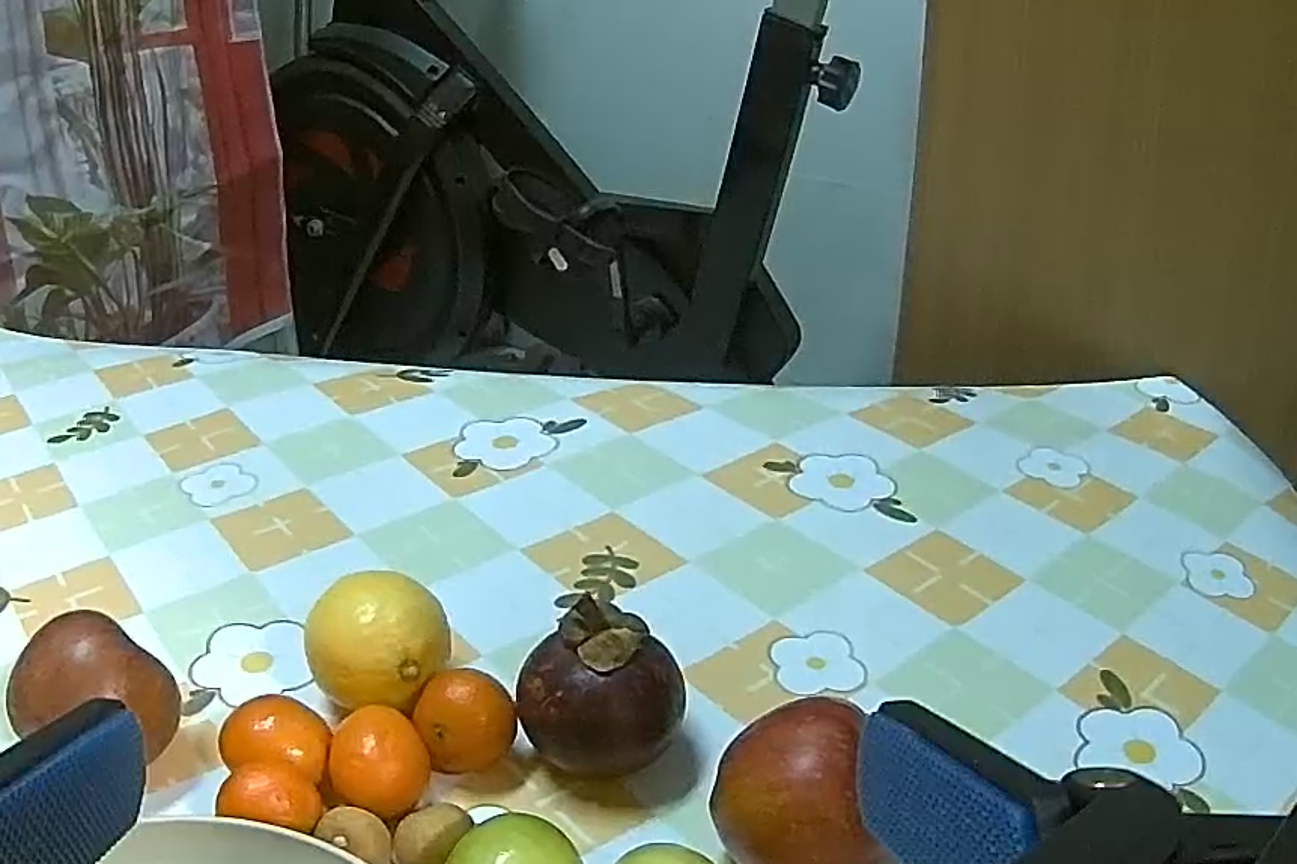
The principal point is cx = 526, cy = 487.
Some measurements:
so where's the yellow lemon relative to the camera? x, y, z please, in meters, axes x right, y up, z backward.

[-0.043, -0.074, -0.404]

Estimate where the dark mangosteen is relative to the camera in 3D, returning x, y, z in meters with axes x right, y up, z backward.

[0.037, -0.090, -0.374]

